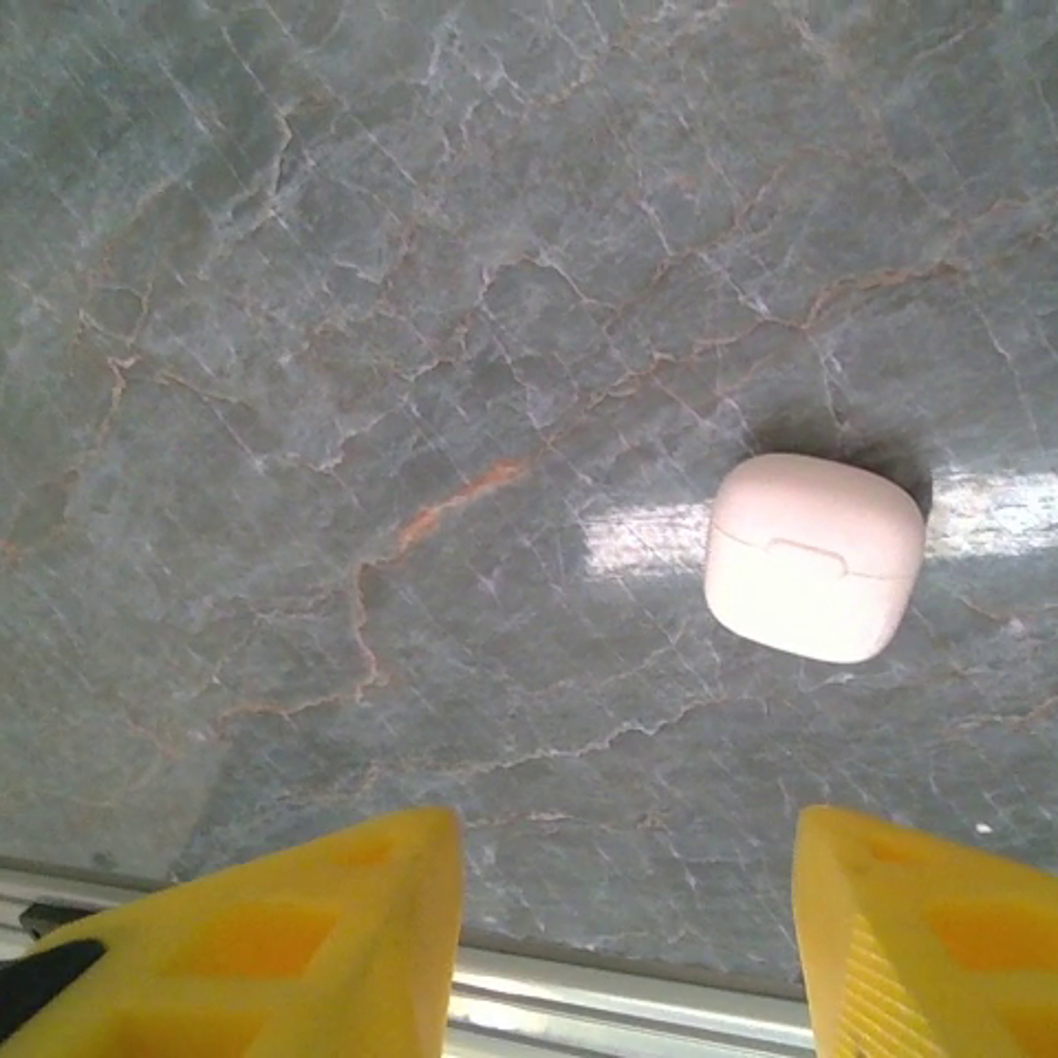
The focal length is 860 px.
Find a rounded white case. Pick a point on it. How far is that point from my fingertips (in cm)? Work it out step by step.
Where the fingertips would meet: pixel (627, 846), depth ≈ 9.3 cm
Rounded white case: pixel (816, 556), depth ≈ 18.0 cm
Ahead = object depth - fingertip depth = 18.0 - 9.3 = 8.7 cm
Right of the fingertips ≈ 4.0 cm
Down from the fingertips ≈ -2.8 cm
Total distance = √(ahead² + right² + down²) = √(8.7² + 4.0² + (-2.8)²) = 10.0 cm
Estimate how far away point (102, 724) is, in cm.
36.9
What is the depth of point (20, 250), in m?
0.248
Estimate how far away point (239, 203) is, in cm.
21.3
